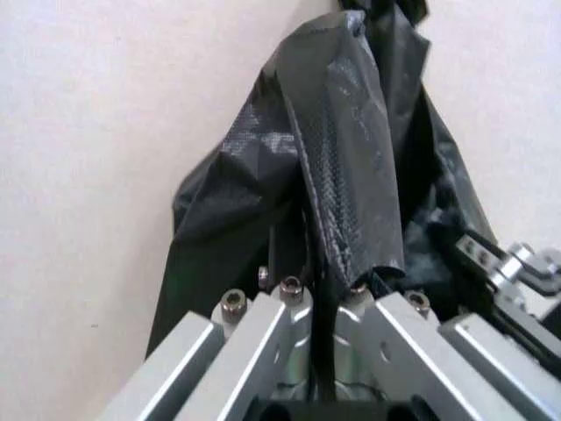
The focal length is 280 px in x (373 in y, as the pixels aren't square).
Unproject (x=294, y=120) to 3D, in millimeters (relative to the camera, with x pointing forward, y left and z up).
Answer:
(117, -6, 28)

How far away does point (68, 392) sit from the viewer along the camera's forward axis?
0.358 m

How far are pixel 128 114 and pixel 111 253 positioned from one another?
114 millimetres

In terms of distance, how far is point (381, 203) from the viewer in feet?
0.358

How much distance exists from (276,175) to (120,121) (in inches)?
6.85

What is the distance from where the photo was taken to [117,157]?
0.244 meters

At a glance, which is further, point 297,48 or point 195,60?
point 195,60

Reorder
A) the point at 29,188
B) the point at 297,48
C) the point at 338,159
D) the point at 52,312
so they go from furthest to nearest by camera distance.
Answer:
the point at 52,312 > the point at 29,188 > the point at 297,48 > the point at 338,159

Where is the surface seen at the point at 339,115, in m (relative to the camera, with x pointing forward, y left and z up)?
(0.114, -0.024, 0.029)

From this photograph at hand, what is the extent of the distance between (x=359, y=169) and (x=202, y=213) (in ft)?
0.248

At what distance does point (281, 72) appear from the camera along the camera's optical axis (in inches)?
5.07

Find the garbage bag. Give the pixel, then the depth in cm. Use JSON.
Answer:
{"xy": [345, 175], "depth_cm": 10.9}

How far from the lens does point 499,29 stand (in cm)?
24.4

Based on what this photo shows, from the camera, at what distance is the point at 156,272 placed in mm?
298

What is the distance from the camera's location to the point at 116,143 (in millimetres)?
239

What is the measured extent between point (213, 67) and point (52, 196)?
0.559ft

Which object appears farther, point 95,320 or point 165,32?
point 95,320

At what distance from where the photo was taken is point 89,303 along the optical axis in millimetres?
305
